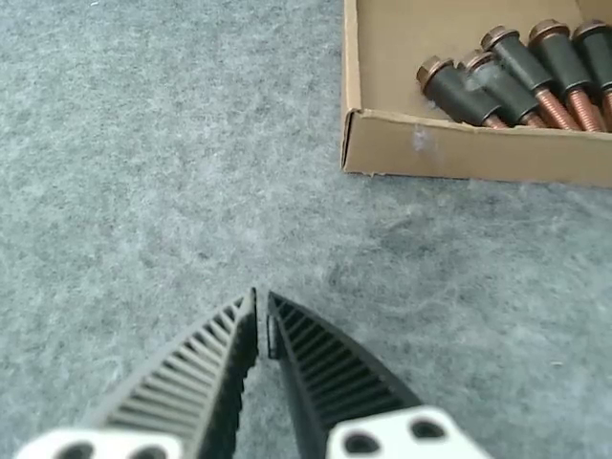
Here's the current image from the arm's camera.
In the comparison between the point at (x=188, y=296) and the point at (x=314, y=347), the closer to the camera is the point at (x=314, y=347).
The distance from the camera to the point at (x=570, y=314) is 16.7 cm.
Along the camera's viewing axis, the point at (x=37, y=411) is 15.8 cm out.
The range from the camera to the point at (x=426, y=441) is 7.4 cm.
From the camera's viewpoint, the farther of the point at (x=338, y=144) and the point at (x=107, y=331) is the point at (x=338, y=144).
